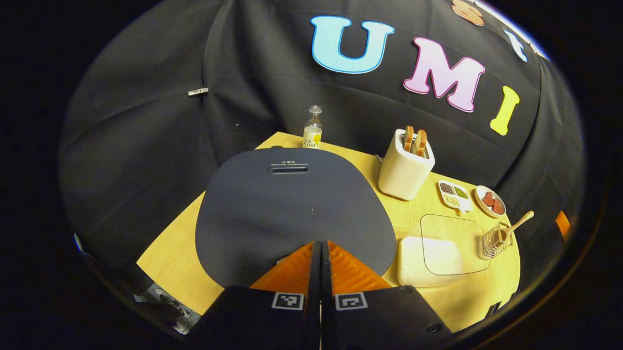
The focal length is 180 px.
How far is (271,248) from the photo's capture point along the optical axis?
0.158 metres

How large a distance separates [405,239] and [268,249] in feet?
1.053

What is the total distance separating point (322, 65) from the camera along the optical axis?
54.5cm

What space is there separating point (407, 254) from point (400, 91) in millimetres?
618

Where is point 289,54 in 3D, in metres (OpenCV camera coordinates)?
(-0.095, -0.537, 0.537)

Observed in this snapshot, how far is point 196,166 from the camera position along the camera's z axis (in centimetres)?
76.4

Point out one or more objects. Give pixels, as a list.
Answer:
- chopstick holder [494,241]
- rice cooker [293,204]
- clear lid [437,251]
- spoon [519,223]

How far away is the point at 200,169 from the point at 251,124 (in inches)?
15.12

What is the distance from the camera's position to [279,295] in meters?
0.068

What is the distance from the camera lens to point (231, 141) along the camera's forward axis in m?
0.792

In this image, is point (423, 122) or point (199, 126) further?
point (199, 126)

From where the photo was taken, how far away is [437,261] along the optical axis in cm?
28.5

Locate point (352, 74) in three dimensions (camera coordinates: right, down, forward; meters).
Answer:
(0.146, -0.425, 0.544)

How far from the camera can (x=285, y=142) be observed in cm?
67.8

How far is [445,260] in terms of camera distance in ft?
0.933

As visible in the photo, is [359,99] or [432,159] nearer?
[432,159]

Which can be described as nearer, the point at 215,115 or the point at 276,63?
the point at 276,63

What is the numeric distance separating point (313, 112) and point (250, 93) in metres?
0.365
